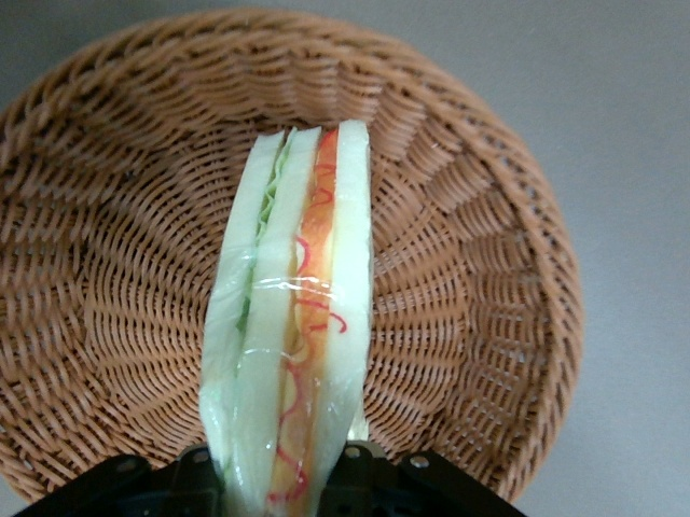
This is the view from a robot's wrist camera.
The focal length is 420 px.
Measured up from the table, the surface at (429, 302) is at 2 centimetres.
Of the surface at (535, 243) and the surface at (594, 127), the surface at (535, 243) is higher.
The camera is 23 centimetres above the table.
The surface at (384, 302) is 2 centimetres above the table.
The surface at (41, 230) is 3 centimetres above the table.
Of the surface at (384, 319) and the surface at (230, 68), the surface at (230, 68) is higher.
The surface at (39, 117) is 6 centimetres above the table.
